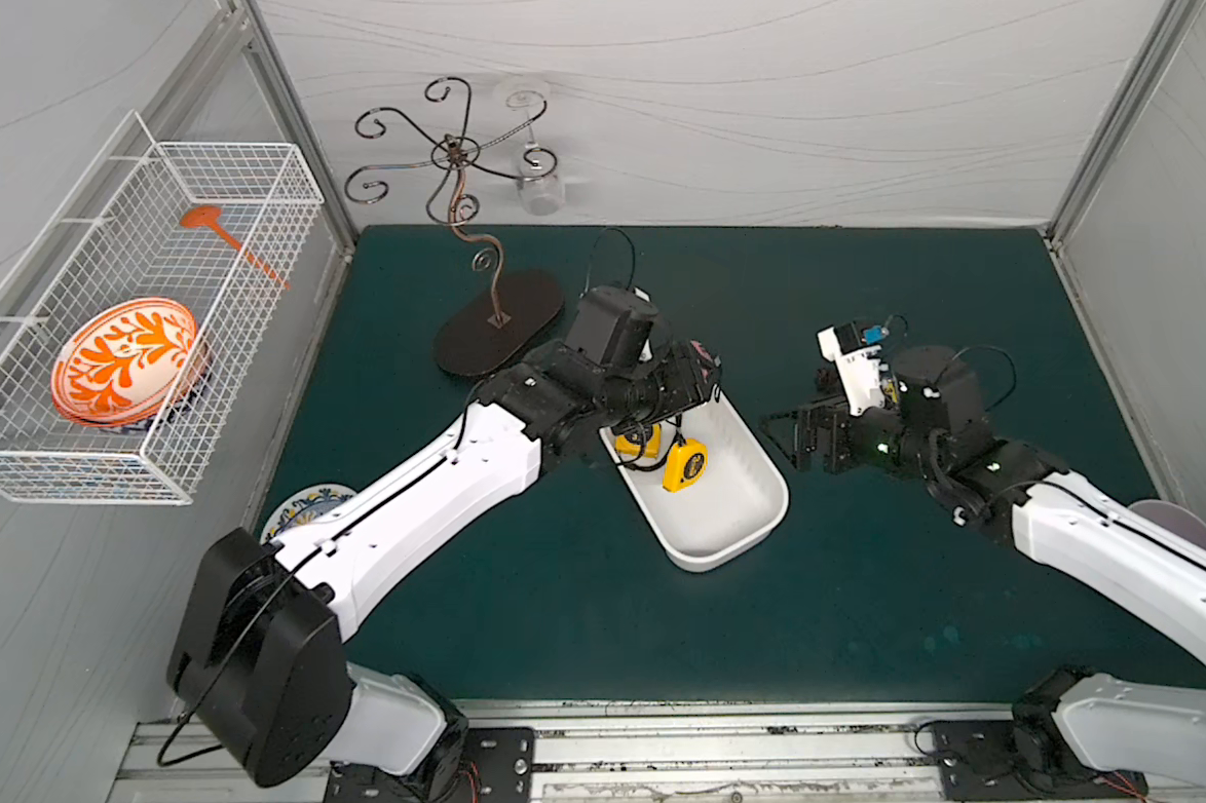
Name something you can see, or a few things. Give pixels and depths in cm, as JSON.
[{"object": "copper wire stand", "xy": [526, 304], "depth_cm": 108.8}, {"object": "orange patterned plate", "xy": [129, 361], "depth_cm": 65.1}, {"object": "orange spatula", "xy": [198, 217], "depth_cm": 79.4}, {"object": "glass cup", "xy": [540, 189], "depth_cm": 102.7}, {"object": "white wire basket", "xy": [119, 350], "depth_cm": 64.7}]
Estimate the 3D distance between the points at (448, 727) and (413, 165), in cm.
56.3
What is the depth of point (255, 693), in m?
0.415
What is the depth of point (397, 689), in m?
0.593
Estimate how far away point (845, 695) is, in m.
0.794
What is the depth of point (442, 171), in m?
0.858
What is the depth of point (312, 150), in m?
1.102
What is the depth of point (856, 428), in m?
0.730
